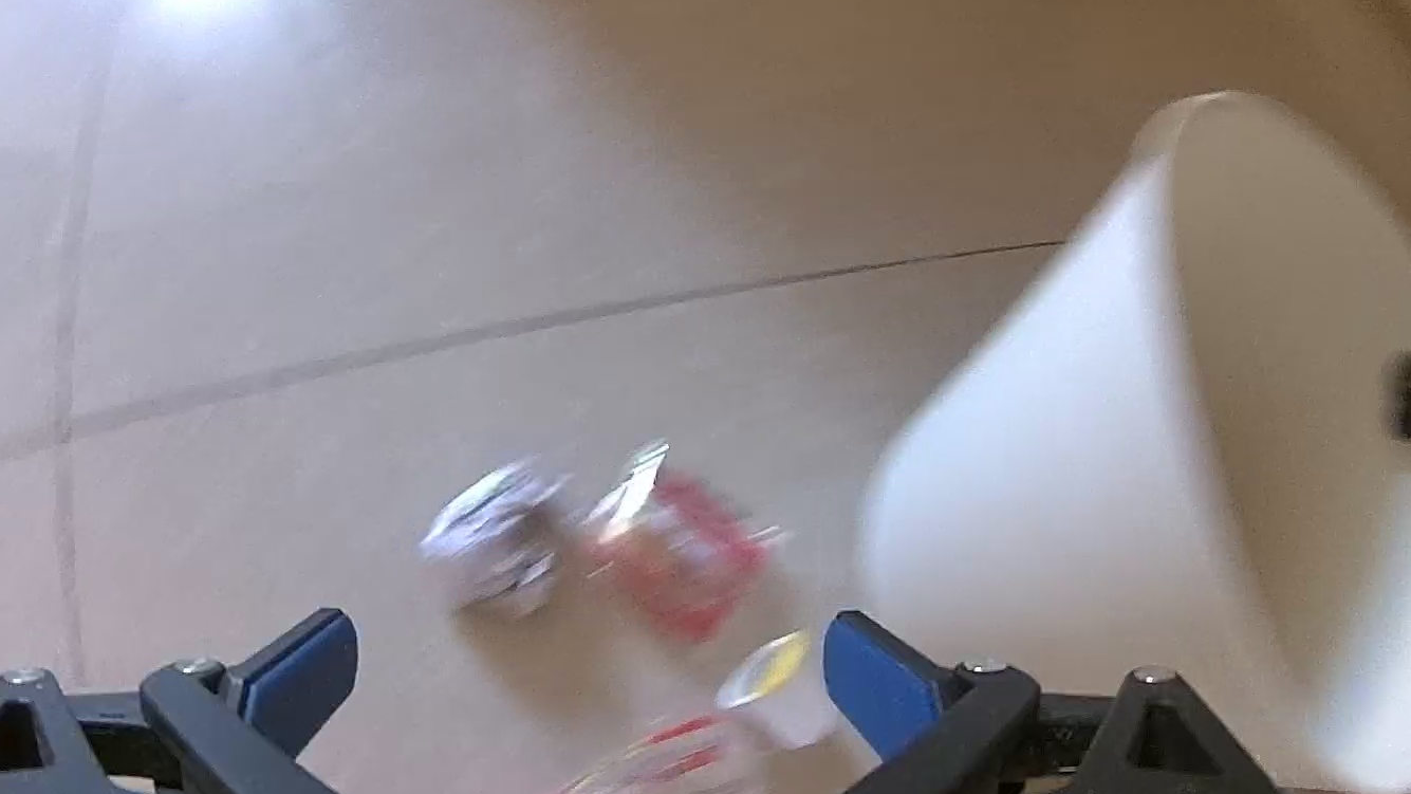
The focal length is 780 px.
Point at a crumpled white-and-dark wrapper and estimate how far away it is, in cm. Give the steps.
Position in the image: (496, 538)
Endpoints: (471, 485), (540, 608)
Apparent size = sqrt((540 - 471)**2 + (608 - 485)**2) = 141 px
True size ~ 7.1 cm
Distance = focal length * true size / apparent size = 780 * 7.1 / 141 = 39.3 cm
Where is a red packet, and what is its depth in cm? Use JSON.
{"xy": [681, 559], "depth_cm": 39.3}
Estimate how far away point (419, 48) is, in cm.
50.8
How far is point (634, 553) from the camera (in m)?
0.394
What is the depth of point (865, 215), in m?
0.488
